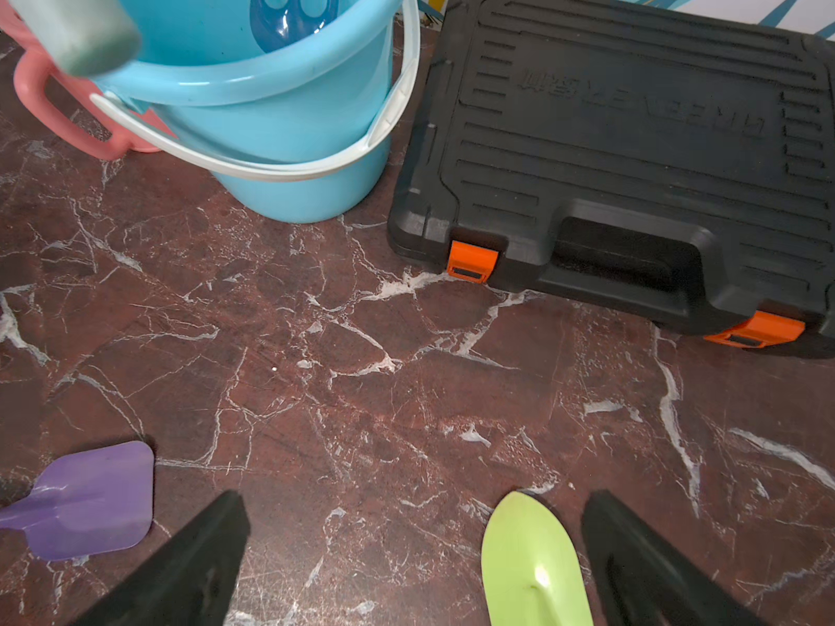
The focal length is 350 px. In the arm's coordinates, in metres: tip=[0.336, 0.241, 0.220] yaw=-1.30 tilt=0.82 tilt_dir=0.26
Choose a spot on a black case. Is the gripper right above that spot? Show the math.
Black case: pixel (636, 146)
Going straight down, the gripper lands at: (411, 467)
Gap right in the image ≈ 0.177 m
Gap up in the image ≈ 0.228 m
Image right, in the arm's axes = (cos(yaw), sin(yaw)) = (cos(-1.30), sin(-1.30)) = (0.267, -0.964)
Image up, in the arm's axes = (-sin(yaw), cos(yaw)) = (0.964, 0.267)
Move = gap right × image right + gap up × image up = 0.177 × (0.267, -0.964) + 0.228 × (0.964, 0.267) = (0.267, -0.110) m
New position = tip + move = (0.336, 0.241) + (0.267, -0.110) = (0.603, 0.131) m
Distance to move = √(0.267² + (-0.110)²) = 0.289 m
Lined up (within 0.02 m)? 0.289 ≥ 0.02, so no
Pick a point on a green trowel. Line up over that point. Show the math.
Green trowel: pixel (532, 575)
Going straight down, the gripper lands at: (411, 467)
Gap right in the image ≈ 0.092 m
Gap up in the image ≈ -0.068 m
Image right, in the arm's axes = (cos(yaw), sin(yaw)) = (cos(-1.30), sin(-1.30)) = (0.267, -0.964)
Image up, in the arm's axes = (-sin(yaw), cos(yaw)) = (0.964, 0.267)
Move = gap right × image right + gap up × image up = 0.092 × (0.267, -0.964) + (-0.068) × (0.964, 0.267) = (-0.041, -0.107) m
New position = tip + move = (0.336, 0.241) + (-0.041, -0.107) = (0.295, 0.134) m
Distance to move = √((-0.041)² + (-0.107)²) = 0.115 m
Lined up before the move (within 0.02 m)? 0.115 ≥ 0.02, so no
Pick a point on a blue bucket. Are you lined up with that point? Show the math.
Blue bucket: pixel (274, 118)
Going straight down, the gripper lands at: (411, 467)
Gap right in the image ≈ -0.082 m
Gap up in the image ≈ 0.179 m
Image right, in the arm's axes = (cos(yaw), sin(yaw)) = (cos(-1.30), sin(-1.30)) = (0.267, -0.964)
Image up, in the arm's axes = (-sin(yaw), cos(yaw)) = (0.964, 0.267)
Move = gap right × image right + gap up × image up = -0.082 × (0.267, -0.964) + 0.179 × (0.964, 0.267) = (0.151, 0.127) m
New position = tip + move = (0.336, 0.241) + (0.151, 0.127) = (0.487, 0.368) m
Distance to move = √(0.151² + 0.127²) = 0.197 m
Lined up (within 0.02 m)? 0.197 ≥ 0.02, so no
